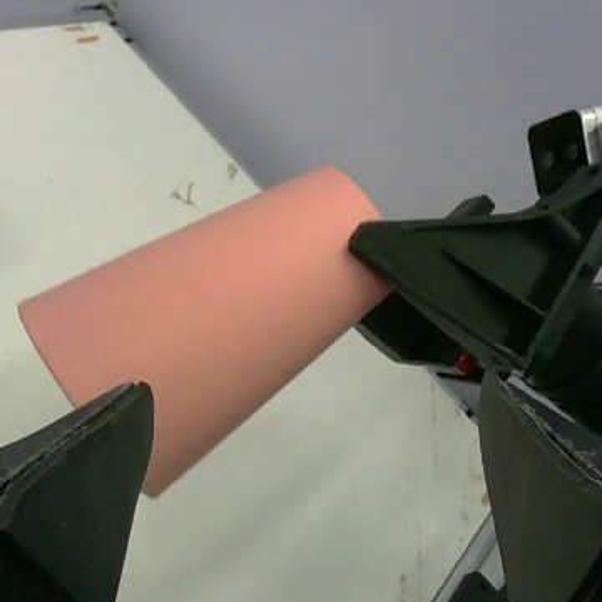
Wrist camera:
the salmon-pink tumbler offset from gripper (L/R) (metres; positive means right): -0.037
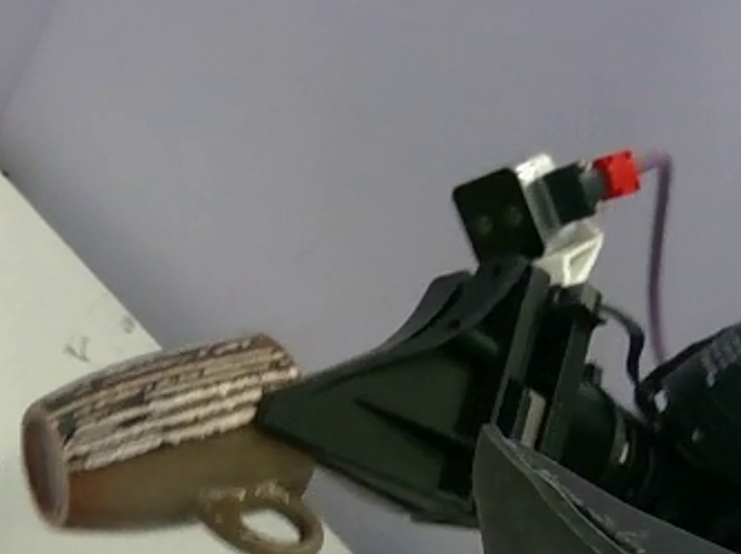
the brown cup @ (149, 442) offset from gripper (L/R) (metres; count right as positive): -0.027
